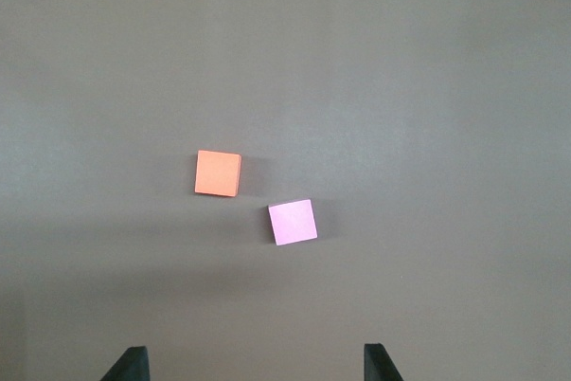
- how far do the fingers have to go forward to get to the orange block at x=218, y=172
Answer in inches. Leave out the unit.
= 15.0
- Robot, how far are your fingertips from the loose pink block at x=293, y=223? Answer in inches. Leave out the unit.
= 15.1
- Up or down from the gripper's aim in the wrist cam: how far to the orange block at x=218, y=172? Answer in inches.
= up 3.1
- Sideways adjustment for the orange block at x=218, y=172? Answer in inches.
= left 3.1
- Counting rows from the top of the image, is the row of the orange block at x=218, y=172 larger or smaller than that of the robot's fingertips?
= smaller
